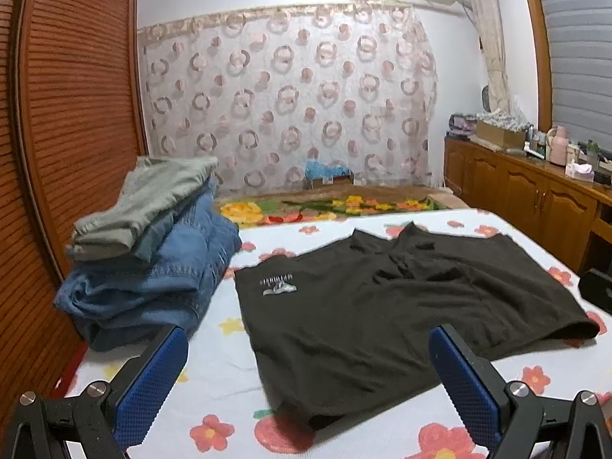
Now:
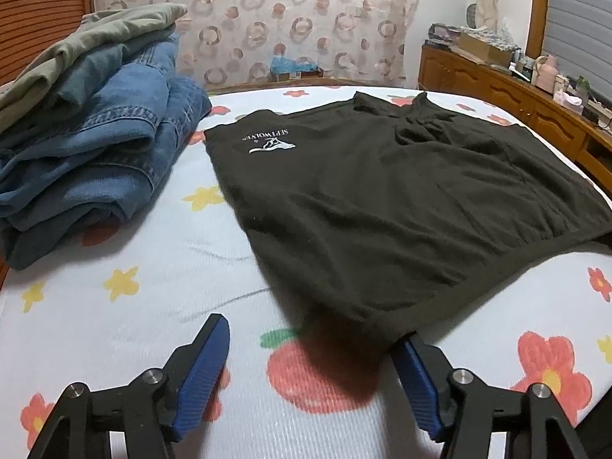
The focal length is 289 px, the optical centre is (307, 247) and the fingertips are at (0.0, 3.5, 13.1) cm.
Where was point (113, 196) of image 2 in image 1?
[173, 323]
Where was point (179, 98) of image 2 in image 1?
[215, 243]
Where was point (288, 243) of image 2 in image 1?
[277, 362]
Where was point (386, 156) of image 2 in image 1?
[357, 299]
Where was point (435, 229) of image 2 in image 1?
[374, 355]
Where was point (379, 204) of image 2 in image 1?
[341, 337]
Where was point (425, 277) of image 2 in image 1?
[355, 386]
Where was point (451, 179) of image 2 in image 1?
[403, 312]
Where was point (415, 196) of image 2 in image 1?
[367, 331]
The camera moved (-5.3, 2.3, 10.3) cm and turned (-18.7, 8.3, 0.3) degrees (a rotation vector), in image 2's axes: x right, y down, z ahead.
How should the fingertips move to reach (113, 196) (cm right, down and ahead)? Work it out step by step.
Match in image 1: (173, 323)
Lens distortion: too large to triangulate
Depth by eye ≈ 14.0 cm
Right of the camera ≈ -11.4 cm
Down from the camera ≈ -3.0 cm
From the fingertips = (right, down, depth) - fingertips = (-11.4, -3.0, 14.0) - (0.0, 3.5, 13.1) = (-11.4, -6.5, 0.9) cm
Between the fingers? no
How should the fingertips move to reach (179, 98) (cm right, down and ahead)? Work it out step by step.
Match in image 1: (215, 243)
Lens distortion: too large to triangulate
Depth by eye ≈ 23.9 cm
Right of the camera ≈ -12.7 cm
Down from the camera ≈ -14.8 cm
From the fingertips = (right, down, depth) - fingertips = (-12.7, -14.8, 23.9) - (0.0, 3.5, 13.1) = (-12.7, -18.3, 10.8) cm
Between the fingers? no
